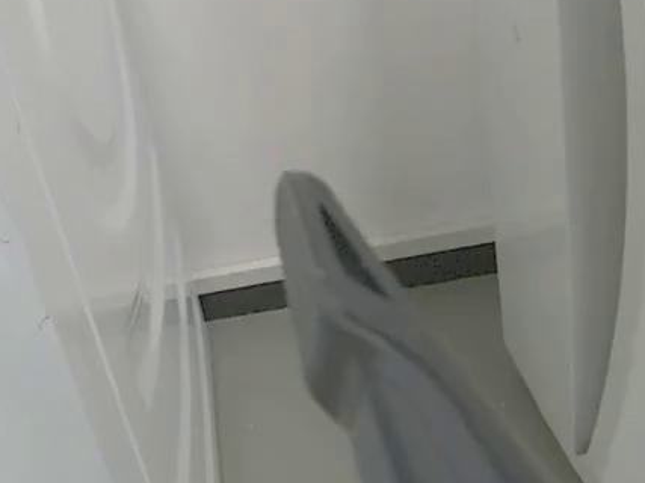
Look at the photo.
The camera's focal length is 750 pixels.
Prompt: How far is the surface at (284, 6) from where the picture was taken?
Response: 29.6 in

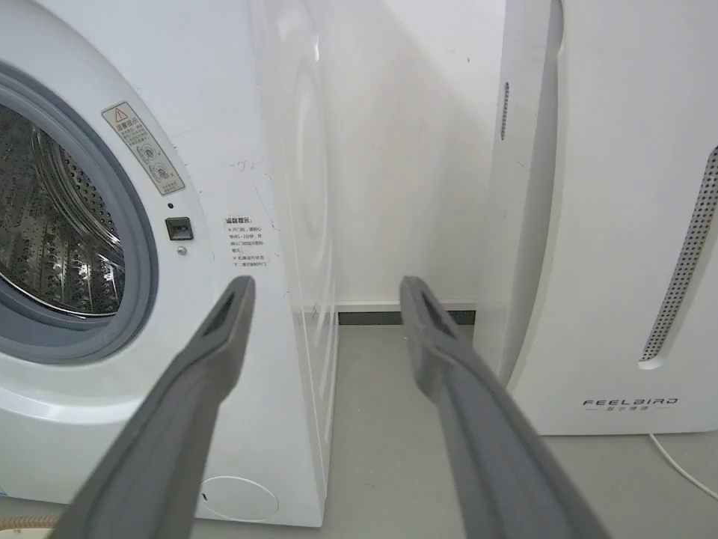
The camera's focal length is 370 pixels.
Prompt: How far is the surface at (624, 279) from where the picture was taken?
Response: 19.7 in

